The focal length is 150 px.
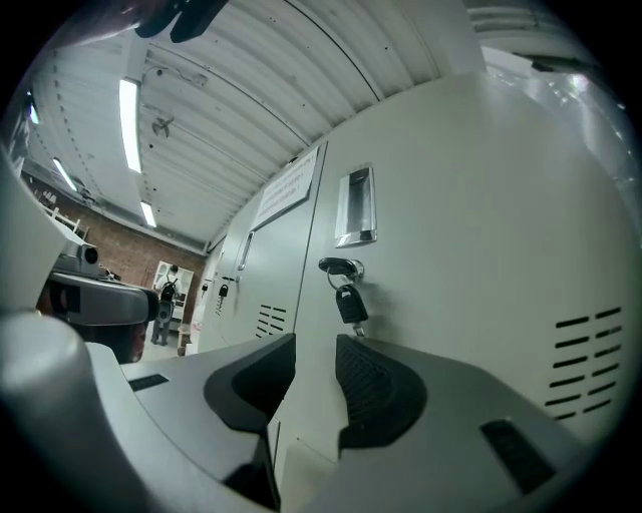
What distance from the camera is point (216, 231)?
325.7 cm

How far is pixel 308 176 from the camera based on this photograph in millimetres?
246

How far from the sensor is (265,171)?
154.1 cm

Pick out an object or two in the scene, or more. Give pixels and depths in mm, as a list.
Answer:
- stiff locker door (452, 250): 77 mm

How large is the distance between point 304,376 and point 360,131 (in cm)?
33.0

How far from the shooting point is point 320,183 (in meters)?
0.211

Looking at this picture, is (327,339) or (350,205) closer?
(327,339)

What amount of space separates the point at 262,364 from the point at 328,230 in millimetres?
137

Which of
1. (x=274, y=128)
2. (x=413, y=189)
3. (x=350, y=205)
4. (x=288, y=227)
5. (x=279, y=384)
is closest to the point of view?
(x=279, y=384)

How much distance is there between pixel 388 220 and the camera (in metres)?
0.117

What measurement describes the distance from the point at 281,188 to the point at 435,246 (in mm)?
324

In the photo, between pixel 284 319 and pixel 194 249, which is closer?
pixel 284 319

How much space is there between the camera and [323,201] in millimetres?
189

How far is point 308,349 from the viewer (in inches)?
5.12

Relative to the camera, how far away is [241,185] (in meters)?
1.772

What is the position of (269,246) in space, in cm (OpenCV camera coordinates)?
(-8.2, -2.7, 25.7)

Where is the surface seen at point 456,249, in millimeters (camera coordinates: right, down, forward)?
(88, -8, 76)
